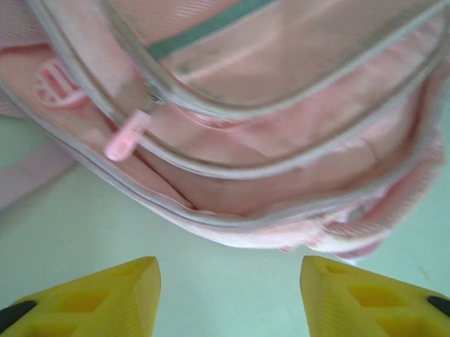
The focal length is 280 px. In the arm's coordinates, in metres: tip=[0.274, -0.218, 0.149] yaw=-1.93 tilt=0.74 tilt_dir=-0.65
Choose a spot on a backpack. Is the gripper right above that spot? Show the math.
Backpack: pixel (267, 140)
Spot straight below the gripper: (189, 250)
Gap right in the picture ≈ 0.032 m
Gap up in the picture ≈ 0.061 m
Picture right, in the arm's axes = (cos(yaw), sin(yaw)) = (cos(-1.93), sin(-1.93)) = (-0.352, -0.936)
Picture up, in the arm's axes = (-sin(yaw), cos(yaw)) = (0.936, -0.352)
Move = gap right × picture right + gap up × picture up = 0.032 × (-0.352, -0.936) + 0.061 × (0.936, -0.352) = (0.046, -0.051) m
Goal = tip + move = (0.274, -0.218) + (0.046, -0.051) = (0.320, -0.269) m
Length of the move = √(0.046² + (-0.051)²) = 0.069 m
Lined up (within 0.02 m)? 0.069 ≥ 0.02, so no
